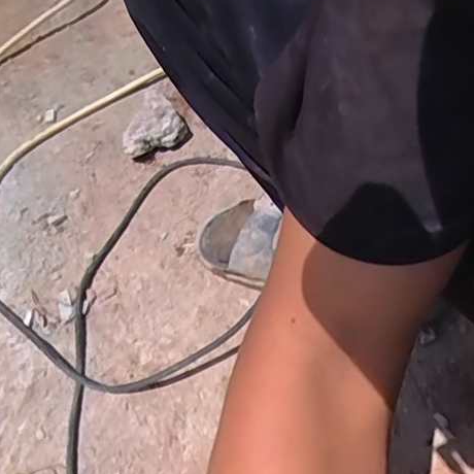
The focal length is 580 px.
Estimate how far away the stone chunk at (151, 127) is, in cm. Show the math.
Edge pixels: (123, 151), (179, 112)
Physical size ≈ 8.5 cm
Size in pixels = √((179 − 123)² + (151 − 112)²) = 68 px
Depth = focal length × physical size ÷ size in pixels = 580 × 8.5 ÷ 68 = 72.5 cm
